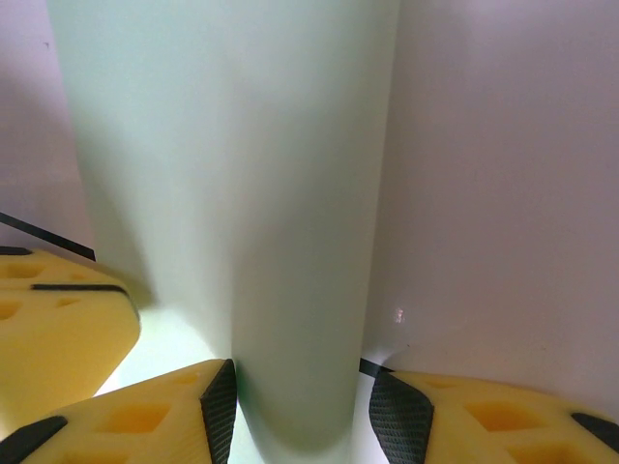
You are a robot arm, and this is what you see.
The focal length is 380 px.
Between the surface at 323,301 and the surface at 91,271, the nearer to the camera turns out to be the surface at 323,301.
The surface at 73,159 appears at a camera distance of 10 cm.
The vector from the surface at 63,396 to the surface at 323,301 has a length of 6 cm.
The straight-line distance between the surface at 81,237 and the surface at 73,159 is 2 cm.
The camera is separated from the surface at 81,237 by 11 cm.
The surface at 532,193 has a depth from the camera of 6 cm.
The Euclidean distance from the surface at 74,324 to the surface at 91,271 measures 2 cm.
